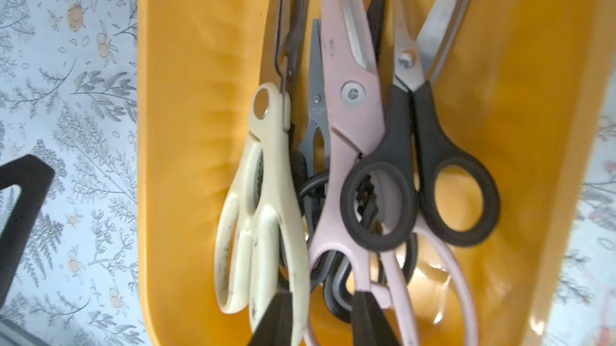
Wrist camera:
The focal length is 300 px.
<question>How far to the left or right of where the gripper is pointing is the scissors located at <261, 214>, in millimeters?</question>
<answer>left: 30</answer>
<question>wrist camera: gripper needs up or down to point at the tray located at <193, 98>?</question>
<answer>up</answer>
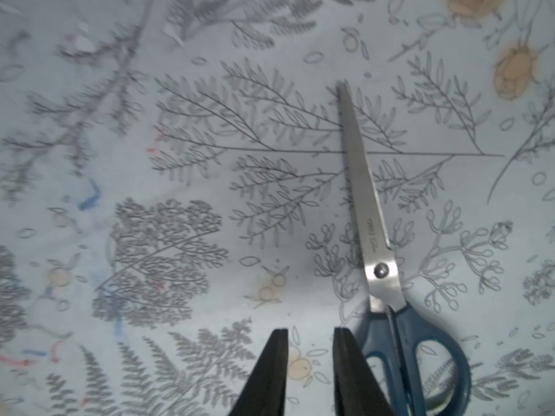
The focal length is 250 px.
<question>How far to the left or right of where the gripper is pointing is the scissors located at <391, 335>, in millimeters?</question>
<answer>right: 38</answer>
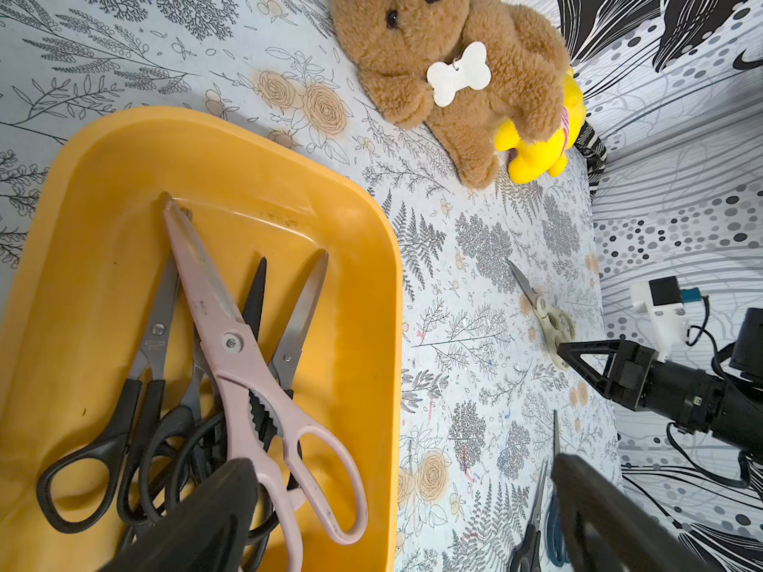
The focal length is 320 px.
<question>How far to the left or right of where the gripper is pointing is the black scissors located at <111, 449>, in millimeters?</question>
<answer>left: 133</answer>
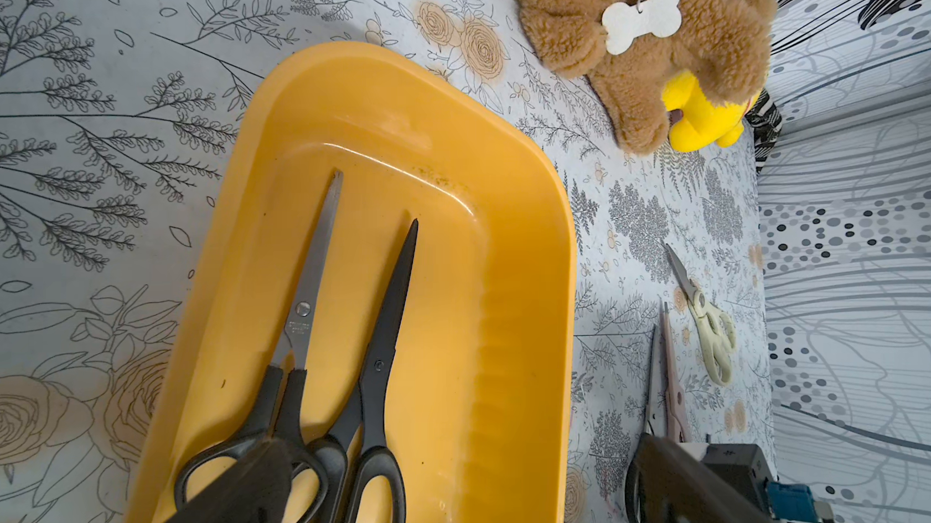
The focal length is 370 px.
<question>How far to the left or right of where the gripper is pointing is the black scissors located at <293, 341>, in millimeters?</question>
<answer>left: 72</answer>
